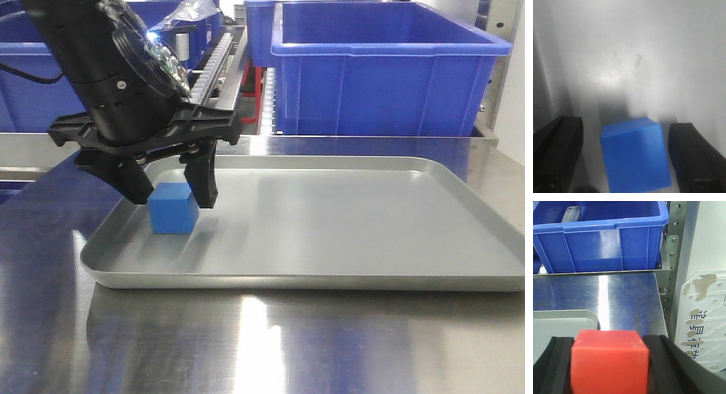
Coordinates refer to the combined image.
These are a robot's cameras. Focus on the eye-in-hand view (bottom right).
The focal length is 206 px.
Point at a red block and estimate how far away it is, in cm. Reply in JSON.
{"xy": [608, 368], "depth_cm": 8.9}
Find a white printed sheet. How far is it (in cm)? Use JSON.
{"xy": [712, 322], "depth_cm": 95.2}
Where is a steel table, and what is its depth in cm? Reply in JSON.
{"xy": [578, 293], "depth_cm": 49.4}
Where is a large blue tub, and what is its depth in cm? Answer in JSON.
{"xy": [595, 238], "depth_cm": 49.8}
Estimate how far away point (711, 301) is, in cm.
85.8
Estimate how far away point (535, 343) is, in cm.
39.8
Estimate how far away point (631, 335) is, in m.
0.105
